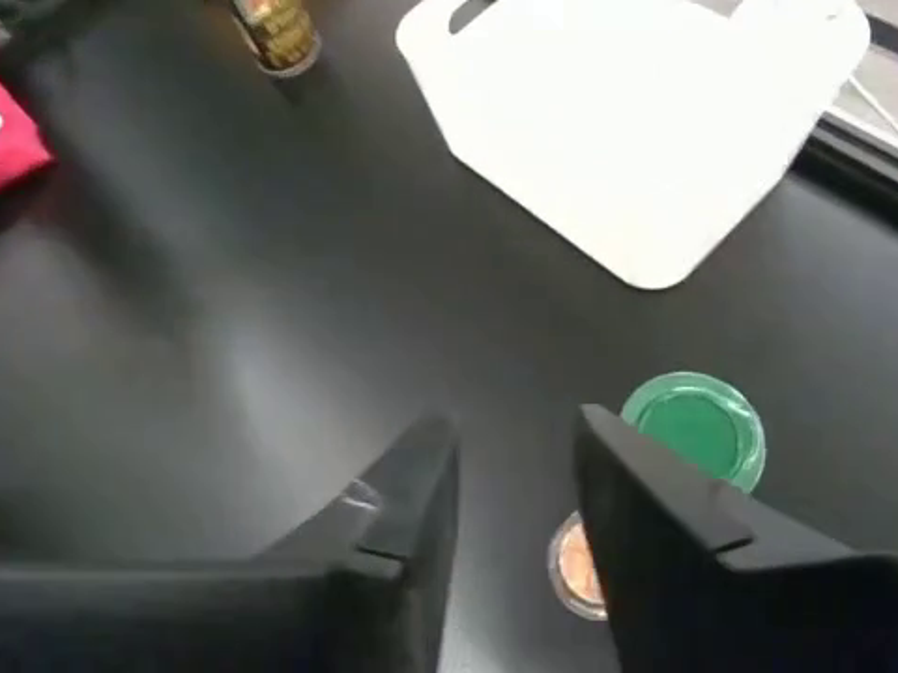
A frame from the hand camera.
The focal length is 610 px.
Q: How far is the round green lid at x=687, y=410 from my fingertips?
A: Close to 0.10 meters.
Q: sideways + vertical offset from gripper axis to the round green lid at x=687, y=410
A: Shift 0.06 meters to the right and 0.03 meters down.
